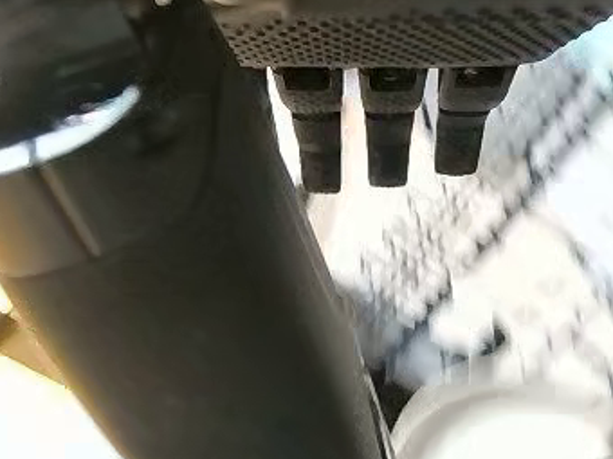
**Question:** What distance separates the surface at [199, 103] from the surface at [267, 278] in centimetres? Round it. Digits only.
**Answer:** 2

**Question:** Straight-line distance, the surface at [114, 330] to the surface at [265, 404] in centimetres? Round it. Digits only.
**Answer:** 2

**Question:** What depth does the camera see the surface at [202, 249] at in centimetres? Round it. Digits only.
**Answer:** 6

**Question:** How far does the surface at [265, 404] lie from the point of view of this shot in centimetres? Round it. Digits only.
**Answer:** 7

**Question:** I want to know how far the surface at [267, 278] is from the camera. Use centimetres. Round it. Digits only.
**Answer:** 6

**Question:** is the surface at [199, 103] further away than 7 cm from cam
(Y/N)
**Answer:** N

